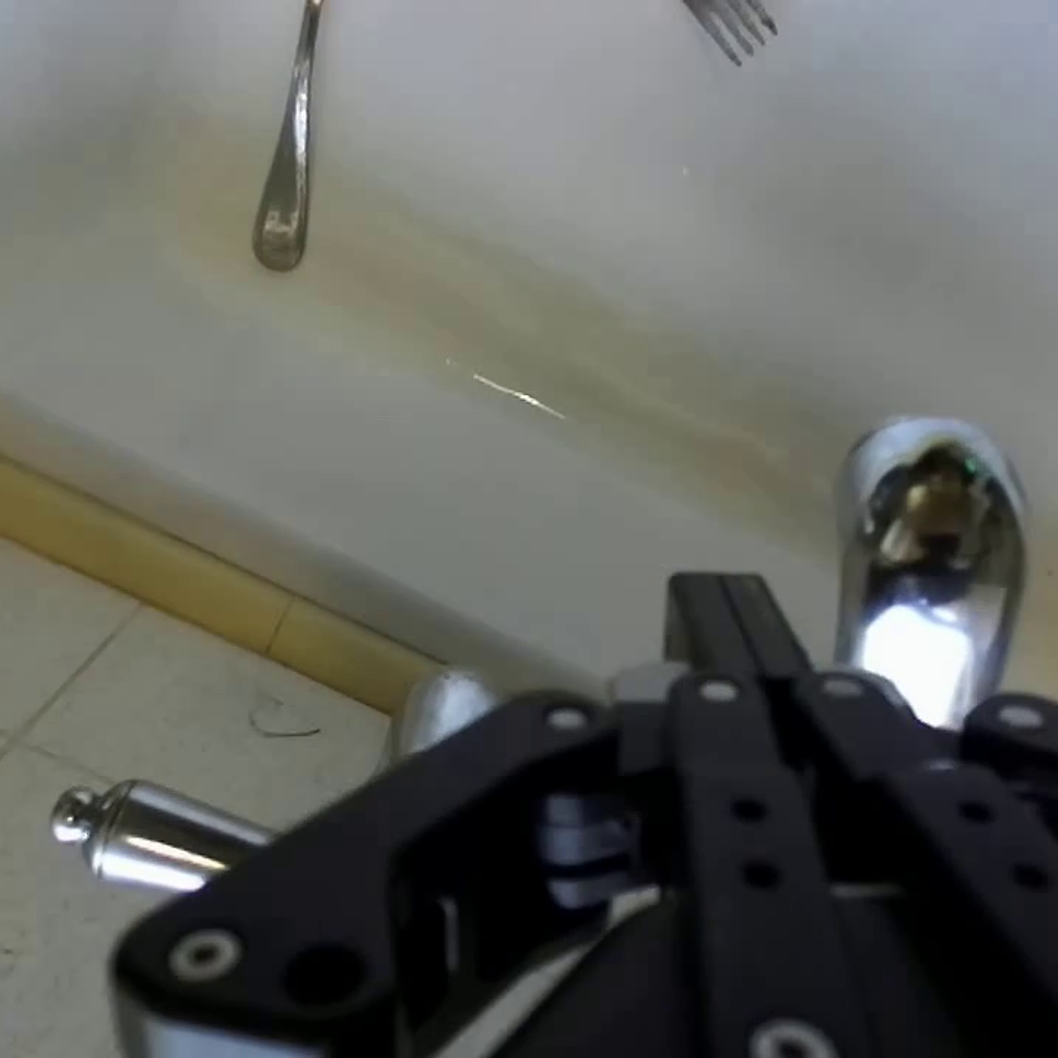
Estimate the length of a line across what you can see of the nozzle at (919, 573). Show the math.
True size ≈ 2.8 cm
Edges: (840, 571), (1025, 576)
Size in pixels = sqrt((1025 - 840)^2 + (576 - 571)^2) = 185 px
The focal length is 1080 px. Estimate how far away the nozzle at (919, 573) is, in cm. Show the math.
Distance = focal length * true size / size in pixels = 1080 * 2.8 / 185 = 16.3 cm
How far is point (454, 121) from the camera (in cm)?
50.4
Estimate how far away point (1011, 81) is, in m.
0.469
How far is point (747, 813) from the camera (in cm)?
9.6
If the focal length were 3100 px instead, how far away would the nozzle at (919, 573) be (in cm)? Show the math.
Distance = focal length * true size / size in pixels = 3100 * 2.8 / 185 = 46.9 cm
